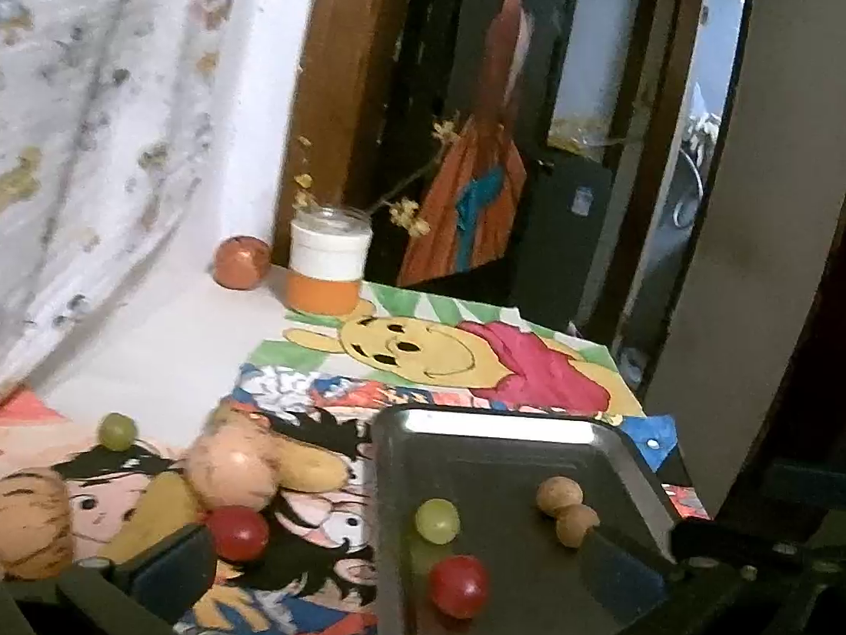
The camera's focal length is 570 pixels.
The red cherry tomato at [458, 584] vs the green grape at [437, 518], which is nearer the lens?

Looks like the red cherry tomato.

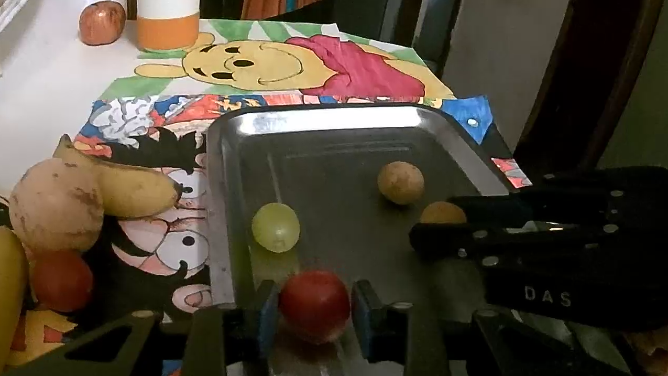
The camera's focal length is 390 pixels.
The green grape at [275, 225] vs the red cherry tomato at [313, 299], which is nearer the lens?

Looks like the red cherry tomato.

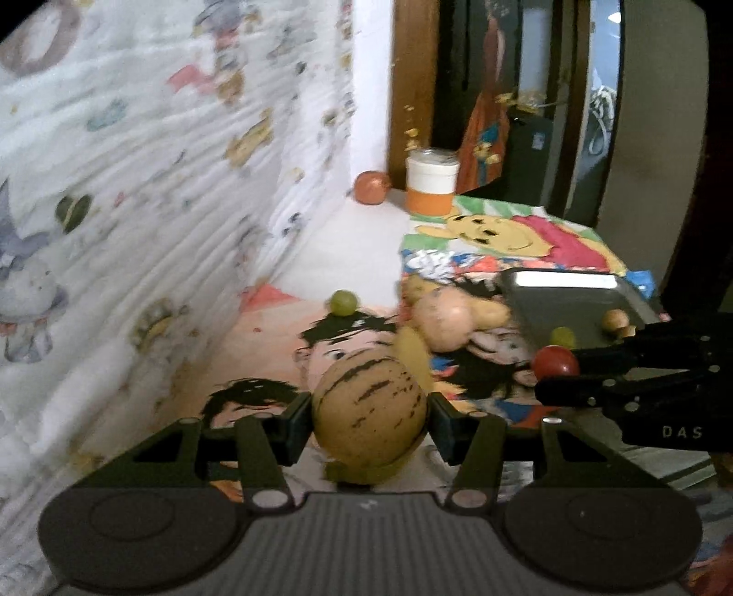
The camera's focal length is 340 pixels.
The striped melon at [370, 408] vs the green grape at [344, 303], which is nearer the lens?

Looks like the striped melon.

